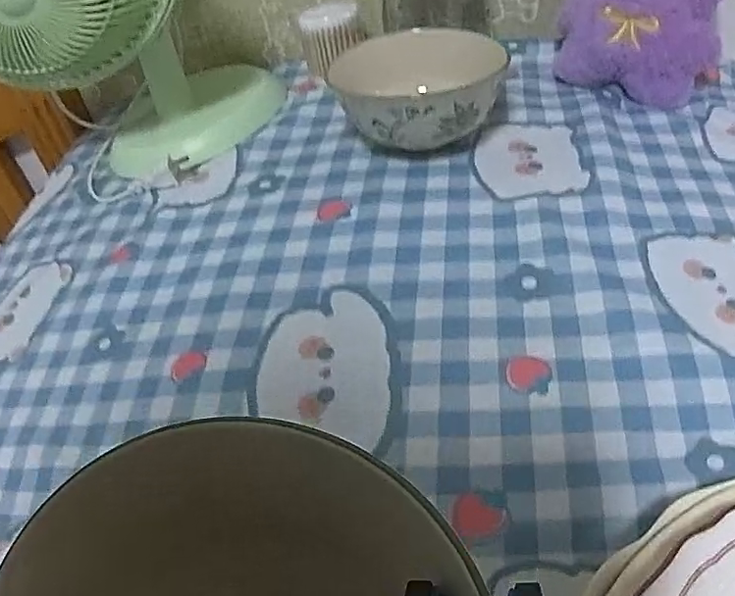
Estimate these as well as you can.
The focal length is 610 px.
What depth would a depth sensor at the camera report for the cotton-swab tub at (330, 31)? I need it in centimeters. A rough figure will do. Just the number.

50

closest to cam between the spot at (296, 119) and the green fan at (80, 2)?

green fan at (80, 2)

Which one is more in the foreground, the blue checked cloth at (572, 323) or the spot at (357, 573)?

spot at (357, 573)

